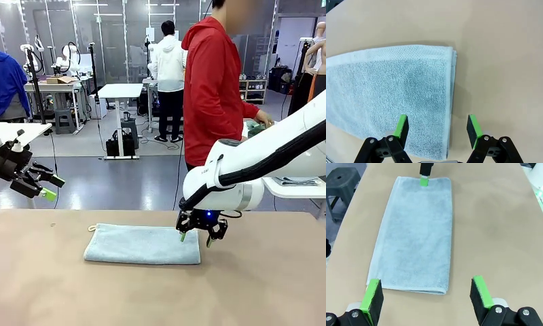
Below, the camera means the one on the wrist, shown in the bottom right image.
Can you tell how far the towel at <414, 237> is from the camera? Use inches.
16.7 inches
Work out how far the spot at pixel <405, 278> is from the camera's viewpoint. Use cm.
36.8 centimetres
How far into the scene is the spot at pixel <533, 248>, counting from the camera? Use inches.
17.0 inches
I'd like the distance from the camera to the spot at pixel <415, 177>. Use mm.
545 millimetres
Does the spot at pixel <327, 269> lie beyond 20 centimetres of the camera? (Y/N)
Y
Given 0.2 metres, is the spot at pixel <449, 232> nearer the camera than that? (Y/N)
N
